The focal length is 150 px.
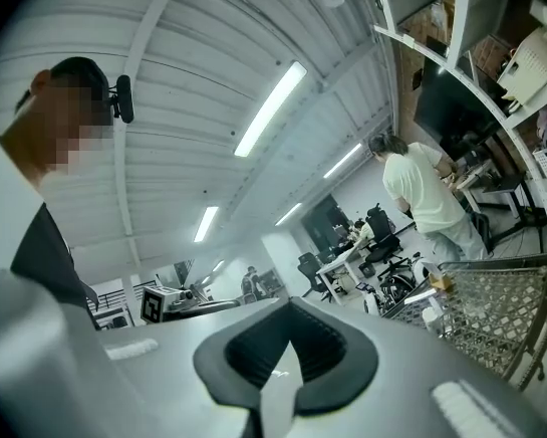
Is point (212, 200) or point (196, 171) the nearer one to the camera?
point (196, 171)

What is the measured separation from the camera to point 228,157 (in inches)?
87.08

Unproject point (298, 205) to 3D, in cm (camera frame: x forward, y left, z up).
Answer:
(431.2, -71.7, 39.4)

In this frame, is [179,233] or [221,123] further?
[179,233]

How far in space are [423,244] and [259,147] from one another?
3.462 m

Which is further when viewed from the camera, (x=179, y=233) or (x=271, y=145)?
(x=179, y=233)

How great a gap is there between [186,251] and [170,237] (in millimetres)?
856

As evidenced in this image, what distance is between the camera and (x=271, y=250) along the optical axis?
4521 millimetres

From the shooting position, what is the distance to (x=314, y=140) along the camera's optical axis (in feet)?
9.141

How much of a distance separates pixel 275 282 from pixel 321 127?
4151 millimetres

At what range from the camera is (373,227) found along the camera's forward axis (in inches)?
92.44

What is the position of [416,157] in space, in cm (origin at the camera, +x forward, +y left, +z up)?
(70.5, -91.7, 41.9)

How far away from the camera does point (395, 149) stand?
2.605ft

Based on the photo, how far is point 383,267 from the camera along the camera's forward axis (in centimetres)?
246.6

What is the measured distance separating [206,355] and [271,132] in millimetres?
2521

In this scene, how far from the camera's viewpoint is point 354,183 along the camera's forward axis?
442.4 cm

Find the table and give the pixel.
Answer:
(502,307)

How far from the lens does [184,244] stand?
12.297ft
